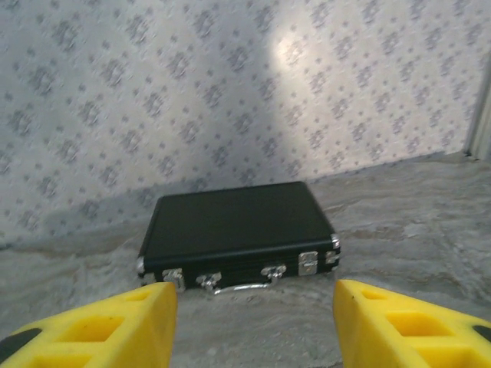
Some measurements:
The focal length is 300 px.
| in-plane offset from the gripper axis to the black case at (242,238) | left: 1 cm, down: 20 cm |
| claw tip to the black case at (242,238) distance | 36 cm |
